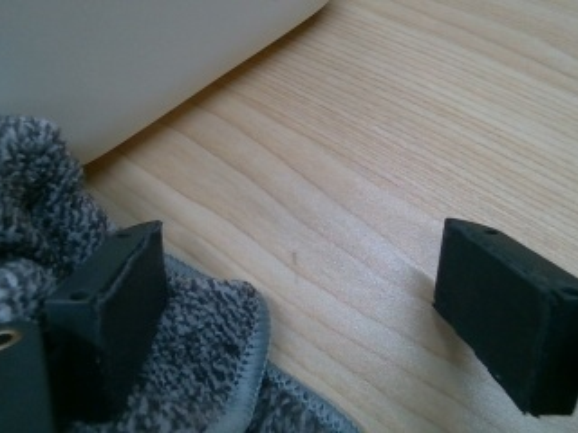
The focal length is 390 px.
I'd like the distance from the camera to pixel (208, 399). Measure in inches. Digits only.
3.1
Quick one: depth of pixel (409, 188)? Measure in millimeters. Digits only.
126
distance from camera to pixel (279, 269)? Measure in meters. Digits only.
0.113
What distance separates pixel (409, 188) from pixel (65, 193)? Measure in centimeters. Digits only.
9.8
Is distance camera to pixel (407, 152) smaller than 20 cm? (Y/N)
Y
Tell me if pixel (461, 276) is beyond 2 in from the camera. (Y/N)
Y
